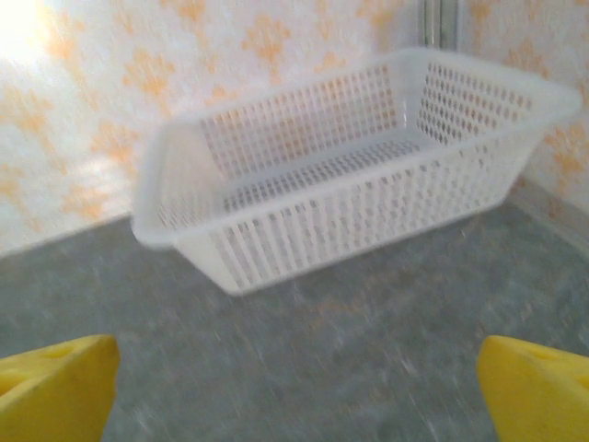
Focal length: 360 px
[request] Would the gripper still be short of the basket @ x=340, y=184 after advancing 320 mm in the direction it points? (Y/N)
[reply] N
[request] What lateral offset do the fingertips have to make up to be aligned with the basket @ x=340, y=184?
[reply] From here, 28 mm right.
